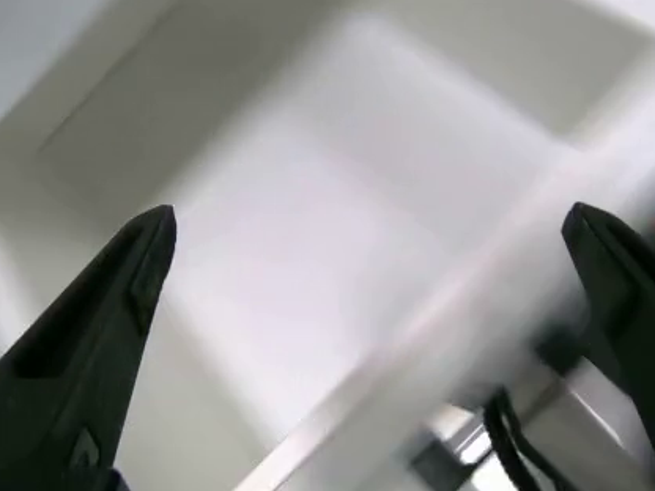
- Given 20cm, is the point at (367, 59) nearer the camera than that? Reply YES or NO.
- NO
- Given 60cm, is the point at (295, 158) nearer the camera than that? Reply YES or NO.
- YES
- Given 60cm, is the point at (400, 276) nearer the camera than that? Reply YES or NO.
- YES
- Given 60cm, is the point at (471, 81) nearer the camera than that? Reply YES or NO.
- YES
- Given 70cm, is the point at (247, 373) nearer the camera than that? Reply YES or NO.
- YES
